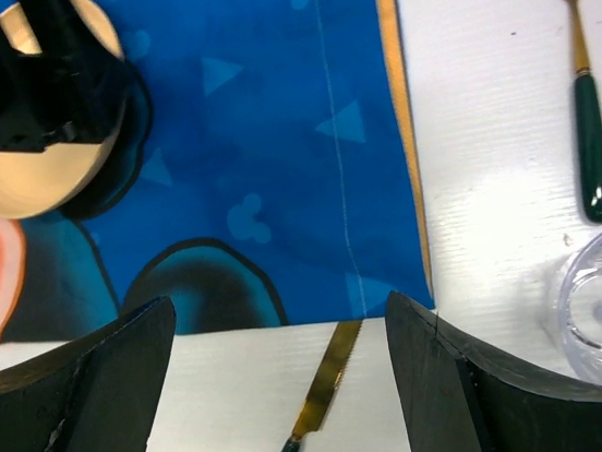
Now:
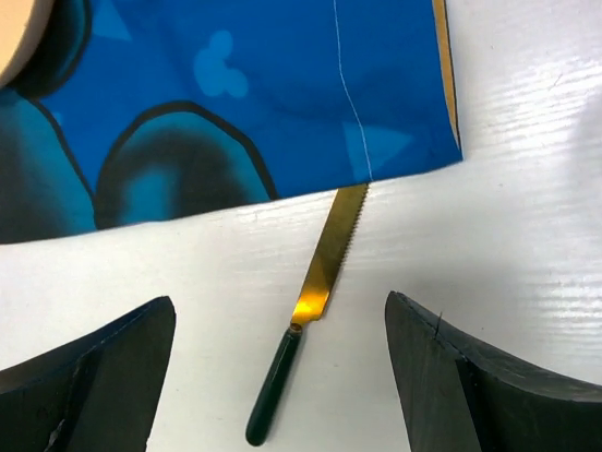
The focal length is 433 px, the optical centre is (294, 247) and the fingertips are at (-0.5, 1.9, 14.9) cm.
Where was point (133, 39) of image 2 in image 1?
[175, 186]
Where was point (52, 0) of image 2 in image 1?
[110, 150]
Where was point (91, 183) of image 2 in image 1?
[119, 297]
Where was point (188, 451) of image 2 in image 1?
out of view
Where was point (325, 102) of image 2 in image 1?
[332, 255]
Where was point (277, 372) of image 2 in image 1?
out of view
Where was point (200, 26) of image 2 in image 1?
[236, 186]
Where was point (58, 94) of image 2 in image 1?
[99, 218]
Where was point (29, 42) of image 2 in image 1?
[88, 177]
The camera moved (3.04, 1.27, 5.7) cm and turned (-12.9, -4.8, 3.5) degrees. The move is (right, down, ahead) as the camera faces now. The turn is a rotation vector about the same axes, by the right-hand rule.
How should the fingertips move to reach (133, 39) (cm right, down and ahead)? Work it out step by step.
Match in image 1: (175, 186)
Lens distortion: small
Corrected for the turn = (175, 186) rotated by (12.9, 4.8, -3.5) degrees = (201, 91)
Shift in x = 201 - 133 = 68 px
Pixels from centre = 201 - 294 = -93 px
Depth = (focal length * move right - pixels from centre * move ahead) / shift = (433 * 3.04 - (-93) * 5.7) / 68 = (1316.32 - (-530.1)) / 68 = 1846.42 / 68 = 27.2 cm
Right of the camera: about -10.2 cm
Down from the camera: about -13.2 cm
From the fingertips = (right, down, depth) - fingertips = (-10.2, -13.2, 27.2) - (-0.5, 1.9, 14.9) = (-9.7, -15.1, 12.3) cm
Between the fingers? no
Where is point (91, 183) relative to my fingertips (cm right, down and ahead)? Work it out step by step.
Match in image 1: (119, 297)
Lens distortion: small
Corrected for the turn = (119, 297) rotated by (12.9, 4.8, -3.5) degrees = (161, 208)
Shift in x = 161 - 91 = 70 px
Pixels from centre = 161 - 294 = -133 px
Depth = (focal length * move right - pixels from centre * move ahead) / shift = (433 * 3.04 - (-133) * 5.7) / 70 = (1316.32 - (-758.1)) / 70 = 2074.42 / 70 = 29.6 cm
Right of the camera: about -14.1 cm
Down from the camera: about -4.4 cm
From the fingertips = (right, down, depth) - fingertips = (-14.1, -4.4, 29.6) - (-0.5, 1.9, 14.9) = (-13.6, -6.3, 14.7) cm
Between the fingers? no
